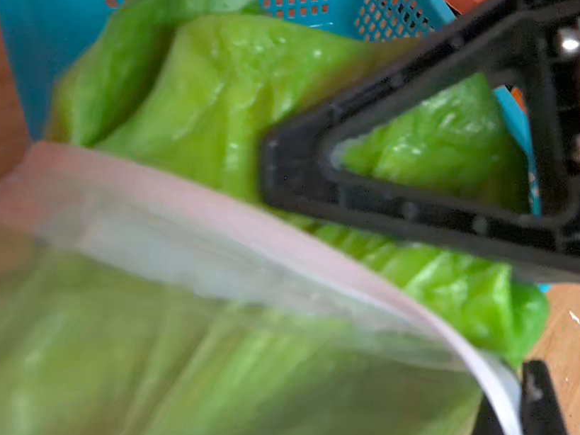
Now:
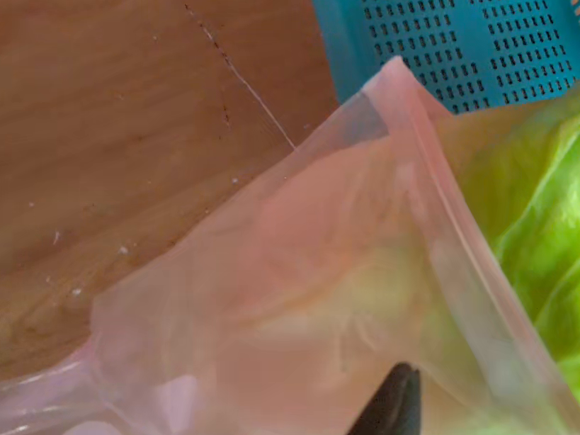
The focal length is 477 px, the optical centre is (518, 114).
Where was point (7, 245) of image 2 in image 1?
out of view
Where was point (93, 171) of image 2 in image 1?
out of view
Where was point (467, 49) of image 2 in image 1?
hidden
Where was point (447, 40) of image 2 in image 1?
hidden
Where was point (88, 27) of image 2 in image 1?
out of view
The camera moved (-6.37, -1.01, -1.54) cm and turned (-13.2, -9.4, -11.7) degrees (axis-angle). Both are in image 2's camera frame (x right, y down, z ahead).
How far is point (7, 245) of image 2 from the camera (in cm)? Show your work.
Same point in image 1: out of view, so can't triangulate
Estimated depth ≈ 25.9 cm
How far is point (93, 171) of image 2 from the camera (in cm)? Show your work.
Same point in image 1: out of view, so can't triangulate
Estimated depth ≈ 28.4 cm
